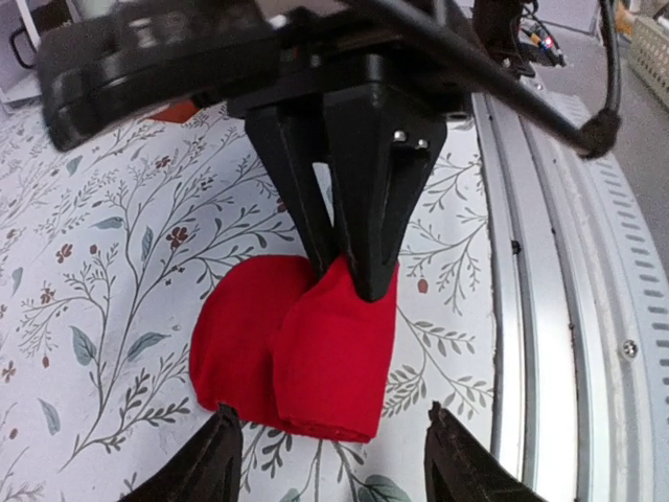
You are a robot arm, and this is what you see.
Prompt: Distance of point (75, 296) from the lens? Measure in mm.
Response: The depth is 182 millimetres.

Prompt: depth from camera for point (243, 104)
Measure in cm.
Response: 12.6 centimetres or so.

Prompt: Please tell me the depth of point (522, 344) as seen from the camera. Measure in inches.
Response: 5.9 inches from the camera.

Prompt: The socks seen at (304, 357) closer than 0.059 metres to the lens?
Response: No

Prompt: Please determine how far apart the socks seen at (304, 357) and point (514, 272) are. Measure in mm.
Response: It's about 125 millimetres.

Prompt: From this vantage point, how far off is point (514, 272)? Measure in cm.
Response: The camera is 17.5 centimetres from point (514, 272).

